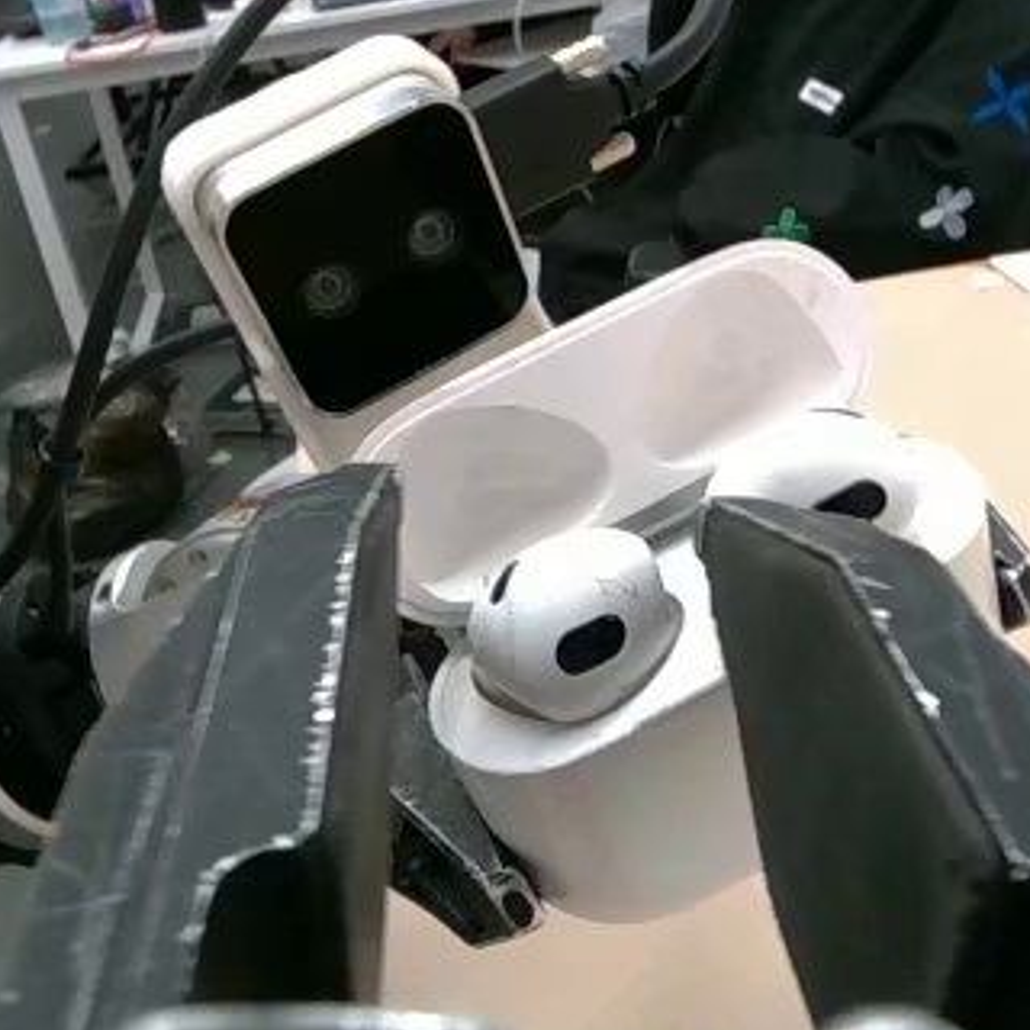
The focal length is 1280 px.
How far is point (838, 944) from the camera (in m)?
0.074
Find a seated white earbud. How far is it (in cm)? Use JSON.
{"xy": [571, 613], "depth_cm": 13.0}
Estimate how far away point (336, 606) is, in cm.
7.1
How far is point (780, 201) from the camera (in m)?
0.941
